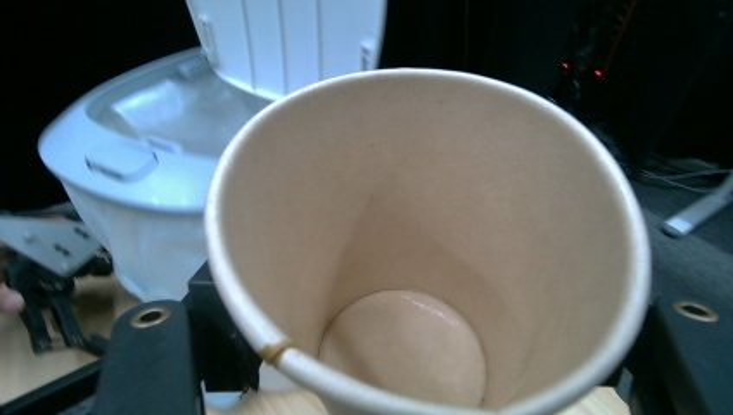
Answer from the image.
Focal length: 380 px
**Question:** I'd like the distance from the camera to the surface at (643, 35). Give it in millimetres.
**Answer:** About 1559mm

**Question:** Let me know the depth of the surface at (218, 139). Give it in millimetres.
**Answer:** About 347mm

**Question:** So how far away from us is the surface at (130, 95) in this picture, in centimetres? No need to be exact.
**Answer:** About 27cm

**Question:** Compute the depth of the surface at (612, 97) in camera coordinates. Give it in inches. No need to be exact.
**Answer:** About 70in

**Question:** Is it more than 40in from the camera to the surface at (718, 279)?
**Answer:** Yes

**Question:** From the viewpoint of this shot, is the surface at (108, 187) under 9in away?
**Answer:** Yes

